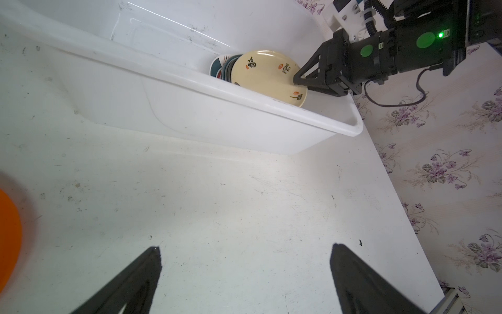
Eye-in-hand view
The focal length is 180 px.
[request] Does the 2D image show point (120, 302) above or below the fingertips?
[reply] below
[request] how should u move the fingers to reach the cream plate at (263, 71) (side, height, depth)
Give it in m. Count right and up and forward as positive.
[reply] (0.032, 0.068, 0.328)
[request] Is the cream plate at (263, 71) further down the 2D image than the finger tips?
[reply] no
